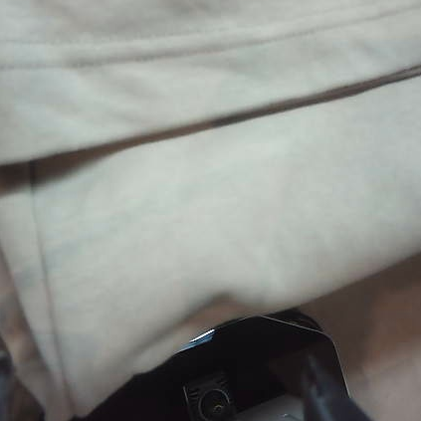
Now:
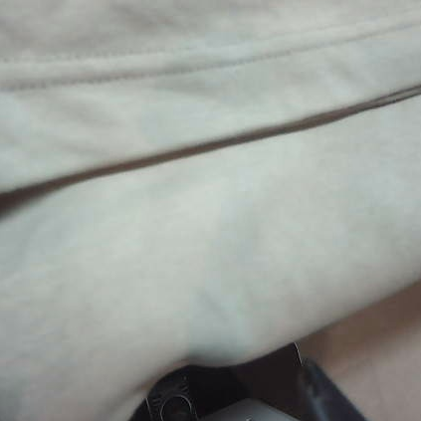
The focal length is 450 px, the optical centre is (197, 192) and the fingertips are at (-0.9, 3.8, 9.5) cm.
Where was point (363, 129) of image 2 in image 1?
[386, 101]
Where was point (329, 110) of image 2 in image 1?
[352, 84]
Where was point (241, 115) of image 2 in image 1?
[269, 89]
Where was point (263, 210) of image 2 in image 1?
[291, 173]
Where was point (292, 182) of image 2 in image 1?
[318, 149]
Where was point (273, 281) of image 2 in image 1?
[302, 236]
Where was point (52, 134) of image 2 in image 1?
[107, 104]
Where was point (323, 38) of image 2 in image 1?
[345, 17]
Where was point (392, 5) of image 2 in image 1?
out of view
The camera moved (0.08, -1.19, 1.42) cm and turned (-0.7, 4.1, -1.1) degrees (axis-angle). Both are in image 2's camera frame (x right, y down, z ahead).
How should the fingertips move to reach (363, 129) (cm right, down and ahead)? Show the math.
Same point in image 1: (386, 101)
Lens distortion: small
Without the rotation = (386, 101) rotated by (0.7, -4.1, 1.1) degrees = (351, 101)
Shift in y = 101 − 129 = -28 px
Pixels from centre = 101 − 192 = -91 px
Depth = (focal length × move down − pixels from centre × move ahead) ÷ shift = (450 × (-1.19) − (-91) × 1.42) ÷ (-28) = (-535.5 − (-129.22)) ÷ (-28) = -406.28 ÷ (-28) = 14.5 cm
Right of the camera = (x − centre x) × depth ÷ focal length = (363 − 197) × 14.5 ÷ 450 = 5.3 cm
Down from the camera = (y − centre y) × depth ÷ focal length = (129 − 192) × 14.5 ÷ 450 = -2.0 cm
Offset = (right, down, depth) − fingertips = (5.3, -2.0, 14.5) − (-0.9, 3.8, 9.5) = (6.2, -5.8, 5.0) cm
If I closed now, would that point be between the fingertips? no
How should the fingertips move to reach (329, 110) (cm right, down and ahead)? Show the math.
Same point in image 1: (352, 84)
Lens distortion: small
Without the rotation = (352, 84) rotated by (0.7, -4.1, 1.1) degrees = (319, 83)
Shift in y = 83 − 110 = -27 px
Pixels from centre = 83 − 192 = -109 px
Depth = (focal length × move down − pixels from centre × move ahead) ÷ shift = (450 × (-1.19) − (-109) × 1.42) ÷ (-27) = (-535.5 − (-154.78)) ÷ (-27) = -380.72 ÷ (-27) = 14.1 cm
Right of the camera = (x − centre x) × depth ÷ focal length = (329 − 197) × 14.1 ÷ 450 = 4.1 cm
Down from the camera = (y − centre y) × depth ÷ focal length = (110 − 192) × 14.1 ÷ 450 = -2.6 cm
Offset = (right, down, depth) − fingertips = (4.1, -2.6, 14.1) − (-0.9, 3.8, 9.5) = (5.0, -6.4, 4.6) cm
If I closed now, would that point be between the fingertips? no
